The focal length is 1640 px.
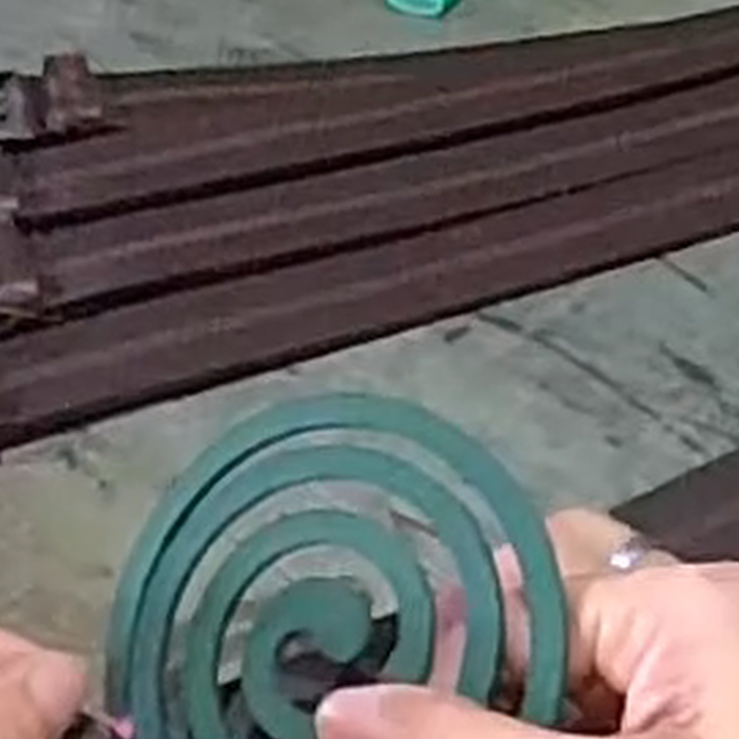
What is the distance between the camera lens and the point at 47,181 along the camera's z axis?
0.472m

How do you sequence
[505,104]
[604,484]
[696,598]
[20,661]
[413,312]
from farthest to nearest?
[505,104], [413,312], [604,484], [20,661], [696,598]

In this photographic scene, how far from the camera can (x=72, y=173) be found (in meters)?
0.477

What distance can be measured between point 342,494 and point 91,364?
0.129 metres

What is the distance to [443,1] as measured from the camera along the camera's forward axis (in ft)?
1.921

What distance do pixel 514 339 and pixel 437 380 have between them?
0.028m

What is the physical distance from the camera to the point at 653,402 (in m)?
0.429

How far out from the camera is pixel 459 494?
305 mm

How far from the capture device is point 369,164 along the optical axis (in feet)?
1.654

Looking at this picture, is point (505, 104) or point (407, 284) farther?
point (505, 104)

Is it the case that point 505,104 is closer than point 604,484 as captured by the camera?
No

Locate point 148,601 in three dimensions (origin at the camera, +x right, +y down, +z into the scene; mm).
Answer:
(-45, 47, 331)

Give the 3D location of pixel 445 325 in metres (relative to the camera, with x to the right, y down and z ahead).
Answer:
(0.021, -0.012, 0.451)

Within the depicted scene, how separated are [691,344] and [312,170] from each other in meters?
0.128

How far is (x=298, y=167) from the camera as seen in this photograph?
500 millimetres

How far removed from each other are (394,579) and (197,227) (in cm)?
18.9

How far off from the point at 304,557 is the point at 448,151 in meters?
0.227

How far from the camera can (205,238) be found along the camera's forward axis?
1.523 ft

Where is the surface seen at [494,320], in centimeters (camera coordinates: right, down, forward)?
(3.5, -1.4, 45.3)

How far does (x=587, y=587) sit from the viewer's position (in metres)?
0.289

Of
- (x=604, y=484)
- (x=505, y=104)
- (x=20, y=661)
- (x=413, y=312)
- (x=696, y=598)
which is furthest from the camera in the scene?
(x=505, y=104)

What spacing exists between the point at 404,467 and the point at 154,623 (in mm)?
63

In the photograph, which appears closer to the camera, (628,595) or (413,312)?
(628,595)
